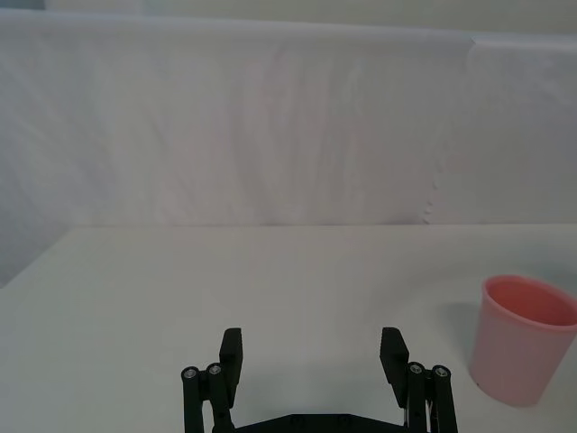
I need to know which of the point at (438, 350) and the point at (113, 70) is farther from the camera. point at (113, 70)
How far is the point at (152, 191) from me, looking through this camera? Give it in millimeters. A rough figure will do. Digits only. 565
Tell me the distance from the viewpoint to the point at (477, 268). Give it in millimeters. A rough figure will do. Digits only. 507
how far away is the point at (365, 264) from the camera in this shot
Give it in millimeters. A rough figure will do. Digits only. 506
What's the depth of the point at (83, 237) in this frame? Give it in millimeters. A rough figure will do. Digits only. 545
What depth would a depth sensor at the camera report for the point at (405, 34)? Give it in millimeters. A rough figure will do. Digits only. 492
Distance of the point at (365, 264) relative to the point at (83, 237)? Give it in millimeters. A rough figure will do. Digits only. 427
